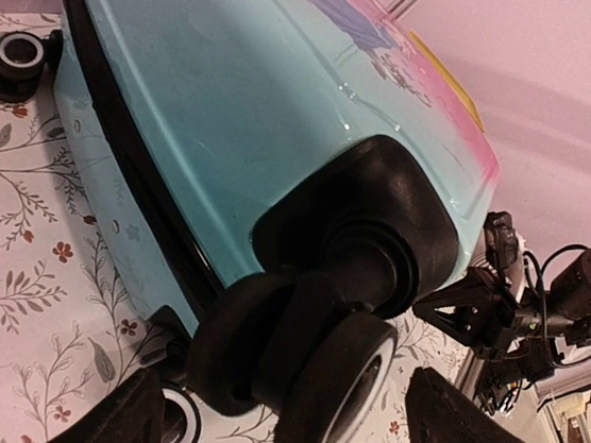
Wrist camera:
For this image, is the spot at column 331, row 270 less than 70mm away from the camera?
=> no
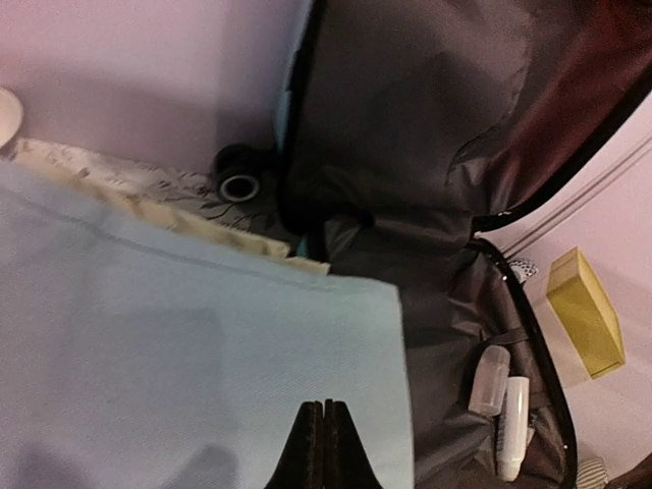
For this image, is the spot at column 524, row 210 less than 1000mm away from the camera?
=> yes
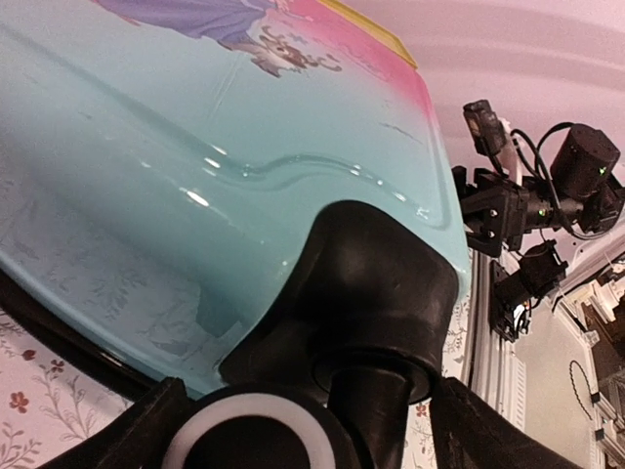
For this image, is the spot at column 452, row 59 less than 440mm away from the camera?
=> no
